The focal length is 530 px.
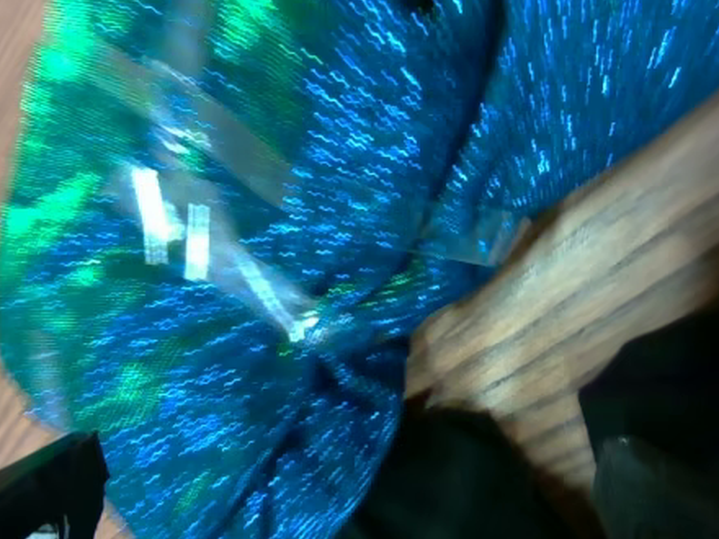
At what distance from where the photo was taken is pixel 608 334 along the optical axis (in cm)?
14.7

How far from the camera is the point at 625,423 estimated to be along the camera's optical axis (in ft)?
0.458

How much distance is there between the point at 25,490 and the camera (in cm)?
7.3

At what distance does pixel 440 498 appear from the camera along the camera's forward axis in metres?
0.156

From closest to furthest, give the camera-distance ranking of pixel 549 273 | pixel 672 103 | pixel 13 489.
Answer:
pixel 13 489 → pixel 672 103 → pixel 549 273

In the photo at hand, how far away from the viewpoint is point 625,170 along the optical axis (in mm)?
142

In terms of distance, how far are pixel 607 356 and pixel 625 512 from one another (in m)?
0.068

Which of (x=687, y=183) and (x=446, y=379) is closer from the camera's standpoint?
(x=687, y=183)

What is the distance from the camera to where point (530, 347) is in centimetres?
15.5

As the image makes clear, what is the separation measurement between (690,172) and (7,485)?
6.19 inches

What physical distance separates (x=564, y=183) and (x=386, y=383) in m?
0.079

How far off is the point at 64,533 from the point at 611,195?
0.144m

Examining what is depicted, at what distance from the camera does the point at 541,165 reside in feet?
0.460

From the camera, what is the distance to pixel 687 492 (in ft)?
0.234

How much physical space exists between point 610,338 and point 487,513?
6.0cm

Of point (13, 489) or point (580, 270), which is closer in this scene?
point (13, 489)

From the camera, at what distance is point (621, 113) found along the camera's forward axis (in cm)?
13.3

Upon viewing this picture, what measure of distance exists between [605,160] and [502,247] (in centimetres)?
3.5

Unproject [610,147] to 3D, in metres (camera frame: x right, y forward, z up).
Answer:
(0.065, 0.137, 0.031)

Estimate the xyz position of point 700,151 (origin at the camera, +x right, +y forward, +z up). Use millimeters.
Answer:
(86, 135, 30)

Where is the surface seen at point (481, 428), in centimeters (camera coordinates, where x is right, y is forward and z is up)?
(3.7, 16.3, -4.9)

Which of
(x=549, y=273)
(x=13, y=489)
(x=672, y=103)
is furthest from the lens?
(x=549, y=273)

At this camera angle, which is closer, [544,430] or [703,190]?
[703,190]
